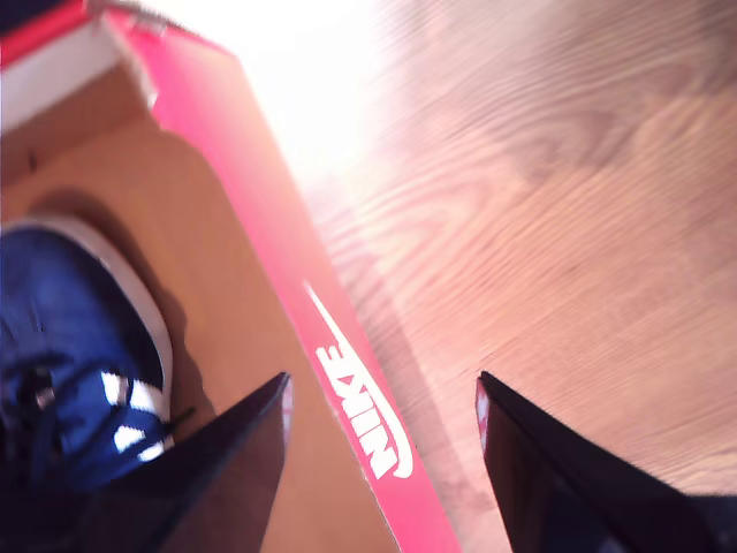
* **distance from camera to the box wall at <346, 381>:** 9.4 in
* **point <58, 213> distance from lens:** 11.8 in
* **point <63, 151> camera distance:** 10.8 in
